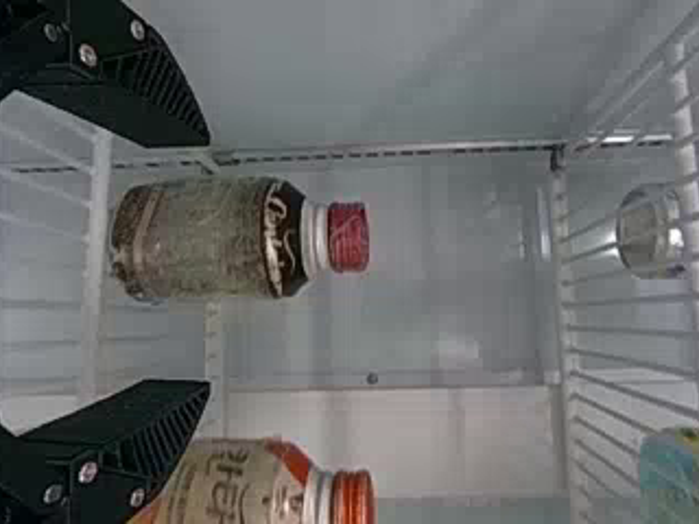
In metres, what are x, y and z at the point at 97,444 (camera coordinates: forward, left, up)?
(0.120, 0.062, -0.045)

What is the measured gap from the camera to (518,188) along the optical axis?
0.387 meters

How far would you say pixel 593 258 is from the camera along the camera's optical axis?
35.4 centimetres

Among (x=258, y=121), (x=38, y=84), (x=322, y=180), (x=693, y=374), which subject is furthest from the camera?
(x=322, y=180)

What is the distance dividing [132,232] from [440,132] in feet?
0.723

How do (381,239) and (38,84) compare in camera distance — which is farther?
(381,239)

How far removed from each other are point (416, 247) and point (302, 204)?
0.566 feet

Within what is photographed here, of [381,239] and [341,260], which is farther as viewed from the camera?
[381,239]

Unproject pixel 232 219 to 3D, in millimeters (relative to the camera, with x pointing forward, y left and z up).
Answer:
(234, 56, 21)

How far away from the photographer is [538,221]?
1.263 ft

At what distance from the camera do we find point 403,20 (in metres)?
0.217

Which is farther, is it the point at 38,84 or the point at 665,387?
the point at 665,387

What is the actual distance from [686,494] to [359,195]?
0.964 ft

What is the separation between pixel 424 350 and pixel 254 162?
20.8 cm

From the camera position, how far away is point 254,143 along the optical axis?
0.364 meters

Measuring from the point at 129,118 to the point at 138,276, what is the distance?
11.0 centimetres

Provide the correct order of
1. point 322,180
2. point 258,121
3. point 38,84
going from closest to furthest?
point 38,84
point 258,121
point 322,180

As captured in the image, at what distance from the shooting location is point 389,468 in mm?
369

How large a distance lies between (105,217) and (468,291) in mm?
268

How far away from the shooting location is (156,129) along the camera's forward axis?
0.537 ft

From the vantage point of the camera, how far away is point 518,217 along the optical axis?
388 millimetres

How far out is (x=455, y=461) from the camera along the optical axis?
14.33 inches

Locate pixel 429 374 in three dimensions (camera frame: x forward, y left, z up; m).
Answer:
(0.388, -0.066, -0.093)
